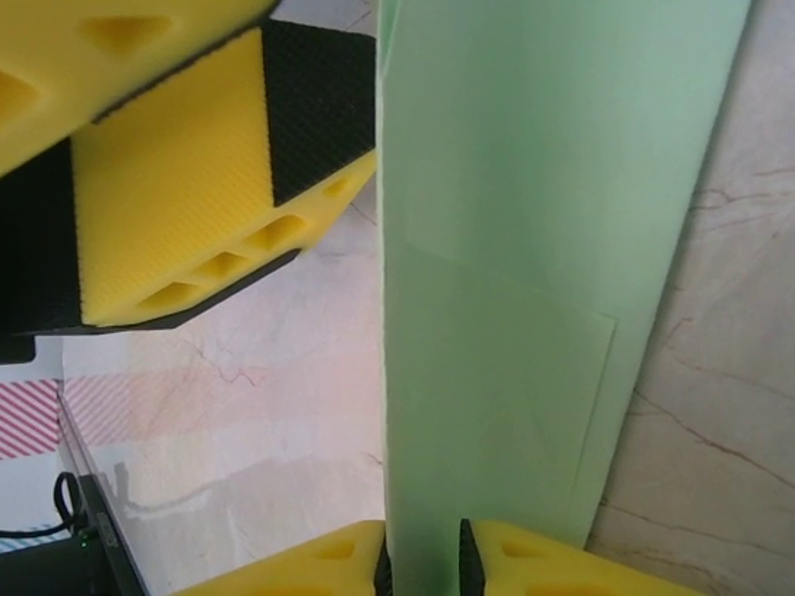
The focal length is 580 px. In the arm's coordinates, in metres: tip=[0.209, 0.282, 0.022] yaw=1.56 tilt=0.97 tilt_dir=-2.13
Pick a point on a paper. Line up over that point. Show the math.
Paper: at (544, 199)
Going straight down, the gripper lands at: (429, 548)
Gap right in the picture ≈ 0.020 m
Gap up in the picture ≈ 0.053 m
Picture right, in the arm's axes = (cos(yaw), sin(yaw)) = (cos(1.56), sin(1.56)) = (0.011, 1.000)
Picture up, in the arm's axes = (-sin(yaw), cos(yaw)) = (-1.000, 0.011)
Move = gap right * picture right + gap up * picture up = 0.020 * (0.011, 1.000) + 0.053 * (-1.000, 0.011) = (-0.053, 0.021) m
New position = tip + move = (0.209, 0.282) + (-0.053, 0.021) = (0.156, 0.303) m
Length of the move = sqrt((-0.053)^2 + 0.021^2) = 0.057 m
Lined up before moving (within 0.02 m)? 0.057 >= 0.02, so no
